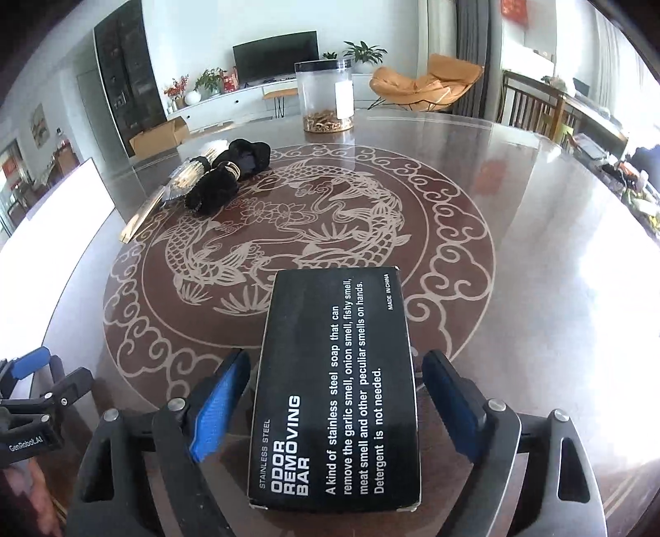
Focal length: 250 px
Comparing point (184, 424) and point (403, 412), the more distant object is point (403, 412).
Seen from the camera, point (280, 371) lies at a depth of 0.095 m.
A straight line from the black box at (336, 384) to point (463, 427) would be 0.050 m long.
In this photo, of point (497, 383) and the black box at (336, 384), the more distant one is point (497, 383).
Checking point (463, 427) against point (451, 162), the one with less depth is point (463, 427).
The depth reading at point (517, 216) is 0.204 m.
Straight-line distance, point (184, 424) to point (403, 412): 0.077 m.
